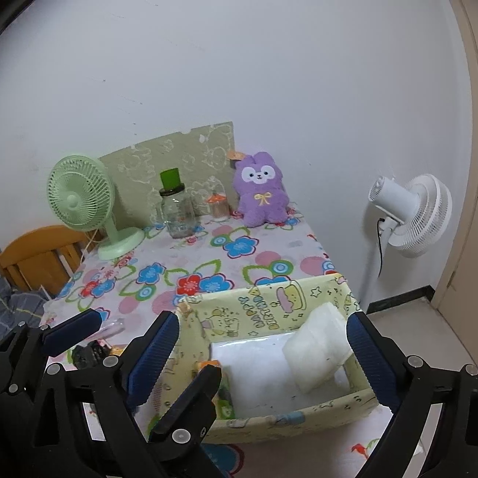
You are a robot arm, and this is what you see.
(1) Suppose the white fan seen at (418,210) was accidentally set down in the purple plush bunny's spot. To return it, should it go right or left in this view?
Solution: right
(2) If a robot used the purple plush bunny's position as its estimate of where the white fan seen at (418,210) is, which way would that estimate be off in the image, left or right?
Solution: left
(3) If someone wrongly assumed the purple plush bunny and the green fan seen at (81,189) were equally far from the camera, would they underestimate or overestimate how big the purple plush bunny is compared with the green fan seen at (81,189)?
Solution: underestimate
